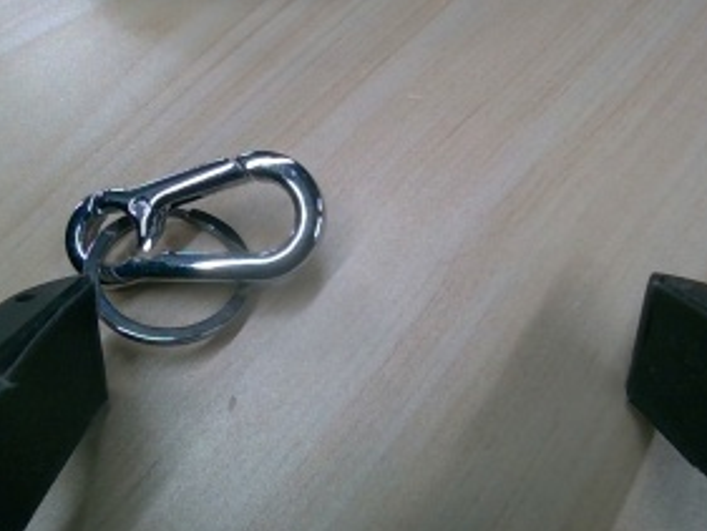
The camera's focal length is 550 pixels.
### Let me check the distance from the spot at (620, 338) to the carabiner @ (200, 227).
8.4 cm

### Let me check the distance from the spot at (391, 315) to the spot at (169, 54).
8.4 cm

### Let me check the distance from the spot at (408, 486) to the spot at (522, 471).
1.9 cm

### Let me check the distance from the spot at (23, 356) to the spot at (127, 255).
4.3 cm

### Camera-to-carabiner @ (200, 227) range?
10.9 cm

### 5.2 cm: is the spot at (391, 315) farther than that from the camera? True or false?
true

### how far away is the spot at (169, 54) from the camera in this shot
13.0 cm

### Does the gap between the lens and the spot at (620, 338) exceed 7.1 cm? True or false?
true

